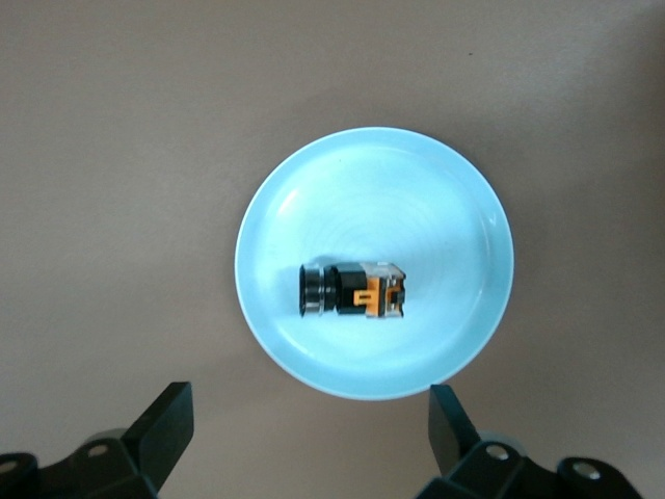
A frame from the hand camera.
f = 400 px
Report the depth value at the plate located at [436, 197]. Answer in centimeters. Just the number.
27.2
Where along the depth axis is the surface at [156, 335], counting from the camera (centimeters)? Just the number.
29.8
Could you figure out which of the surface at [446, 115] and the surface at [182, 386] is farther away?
surface at [446, 115]
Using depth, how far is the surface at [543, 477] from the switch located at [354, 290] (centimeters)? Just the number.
15.7
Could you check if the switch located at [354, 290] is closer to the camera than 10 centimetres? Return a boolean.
False
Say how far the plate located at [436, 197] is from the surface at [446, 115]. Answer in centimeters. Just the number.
5.5
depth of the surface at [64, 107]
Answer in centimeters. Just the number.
26.9
